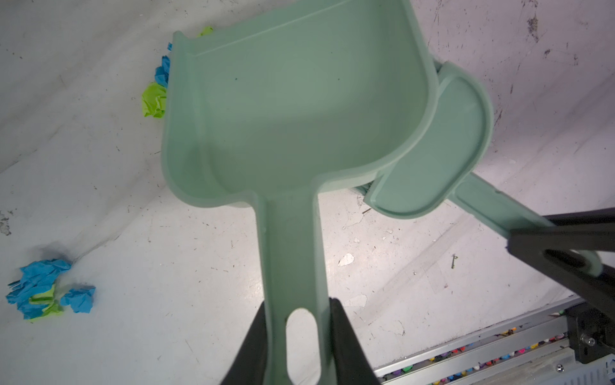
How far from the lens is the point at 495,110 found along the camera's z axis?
256 mm

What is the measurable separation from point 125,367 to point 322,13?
13.41 inches

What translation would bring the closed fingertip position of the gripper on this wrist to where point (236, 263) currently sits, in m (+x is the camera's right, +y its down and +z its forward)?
(-0.066, 0.020, 0.127)

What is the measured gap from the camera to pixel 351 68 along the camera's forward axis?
13.6cm

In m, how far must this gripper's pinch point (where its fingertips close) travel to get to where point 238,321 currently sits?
0.164

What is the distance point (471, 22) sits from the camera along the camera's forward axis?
246 mm

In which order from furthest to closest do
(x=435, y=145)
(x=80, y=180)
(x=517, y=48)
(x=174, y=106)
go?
1. (x=517, y=48)
2. (x=80, y=180)
3. (x=435, y=145)
4. (x=174, y=106)

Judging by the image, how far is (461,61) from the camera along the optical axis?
0.246 meters

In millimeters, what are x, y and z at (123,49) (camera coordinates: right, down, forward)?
(-162, -119, 197)

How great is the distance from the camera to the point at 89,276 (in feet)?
0.664

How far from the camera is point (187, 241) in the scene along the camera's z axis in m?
0.213

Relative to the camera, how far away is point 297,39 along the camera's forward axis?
15.2 cm

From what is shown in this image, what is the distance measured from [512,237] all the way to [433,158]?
2.59 inches

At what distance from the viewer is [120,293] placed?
20.7 cm

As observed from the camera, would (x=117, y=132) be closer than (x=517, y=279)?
Yes

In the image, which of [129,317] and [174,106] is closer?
[174,106]

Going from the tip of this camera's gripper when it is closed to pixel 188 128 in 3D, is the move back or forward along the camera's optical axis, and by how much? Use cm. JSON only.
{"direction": "forward", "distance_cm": 4.6}

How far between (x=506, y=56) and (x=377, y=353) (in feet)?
1.170

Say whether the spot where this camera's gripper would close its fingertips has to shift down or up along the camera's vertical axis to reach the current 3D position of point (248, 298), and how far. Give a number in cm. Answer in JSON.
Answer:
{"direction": "down", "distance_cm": 5.4}

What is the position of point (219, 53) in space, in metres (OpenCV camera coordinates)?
(-0.062, -0.095, 0.162)

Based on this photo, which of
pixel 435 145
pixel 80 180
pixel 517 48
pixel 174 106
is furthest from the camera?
pixel 517 48

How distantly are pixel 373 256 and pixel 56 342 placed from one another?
1.044ft

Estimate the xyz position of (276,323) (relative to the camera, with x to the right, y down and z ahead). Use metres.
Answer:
(-0.009, 0.042, 0.074)

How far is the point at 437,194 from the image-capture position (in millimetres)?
168

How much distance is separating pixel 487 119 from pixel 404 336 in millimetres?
232

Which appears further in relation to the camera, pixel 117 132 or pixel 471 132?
pixel 117 132

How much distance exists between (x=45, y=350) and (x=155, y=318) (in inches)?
3.85
